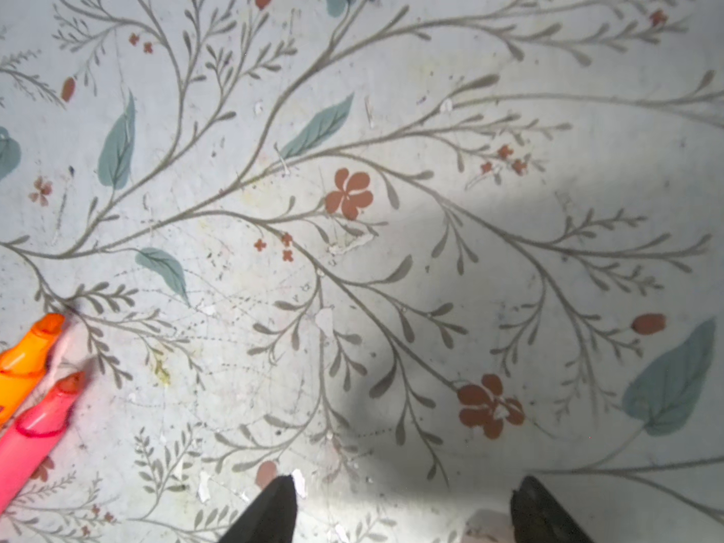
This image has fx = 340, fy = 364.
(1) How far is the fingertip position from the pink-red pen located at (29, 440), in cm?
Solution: 13.9 cm
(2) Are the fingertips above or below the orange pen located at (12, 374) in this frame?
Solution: below
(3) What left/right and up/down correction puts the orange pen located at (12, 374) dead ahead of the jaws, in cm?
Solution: left: 14.2 cm / up: 0.8 cm
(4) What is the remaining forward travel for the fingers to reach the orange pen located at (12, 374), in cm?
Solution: 4.0 cm
